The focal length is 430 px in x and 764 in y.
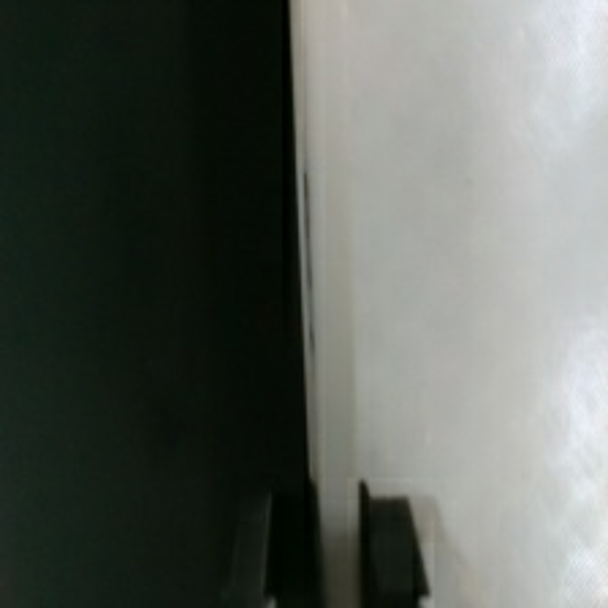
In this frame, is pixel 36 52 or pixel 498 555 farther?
pixel 498 555

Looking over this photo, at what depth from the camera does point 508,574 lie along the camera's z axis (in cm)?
11.5

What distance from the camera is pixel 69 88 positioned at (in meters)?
0.092

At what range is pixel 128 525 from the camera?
0.109m

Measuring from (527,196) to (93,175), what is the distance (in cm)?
10.3

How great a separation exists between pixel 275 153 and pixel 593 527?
0.099 meters

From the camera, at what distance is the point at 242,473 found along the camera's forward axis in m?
0.109

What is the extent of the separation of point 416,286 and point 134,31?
0.072 metres

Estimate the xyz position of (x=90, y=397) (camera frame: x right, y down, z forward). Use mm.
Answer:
(-53, 14, 106)

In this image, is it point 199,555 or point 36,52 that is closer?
point 36,52

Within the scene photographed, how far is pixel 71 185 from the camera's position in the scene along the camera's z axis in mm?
100

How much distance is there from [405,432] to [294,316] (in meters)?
0.033

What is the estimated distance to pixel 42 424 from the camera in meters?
0.106

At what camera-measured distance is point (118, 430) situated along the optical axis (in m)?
0.107

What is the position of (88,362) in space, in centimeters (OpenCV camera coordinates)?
(-5.4, 0.9, 10.5)

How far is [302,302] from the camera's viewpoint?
0.106 m

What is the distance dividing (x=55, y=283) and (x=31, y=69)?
0.028m

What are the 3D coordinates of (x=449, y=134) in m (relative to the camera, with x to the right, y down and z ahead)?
(0.034, -0.022, 0.103)

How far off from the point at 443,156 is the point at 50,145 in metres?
0.092

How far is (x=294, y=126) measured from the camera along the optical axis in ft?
0.334
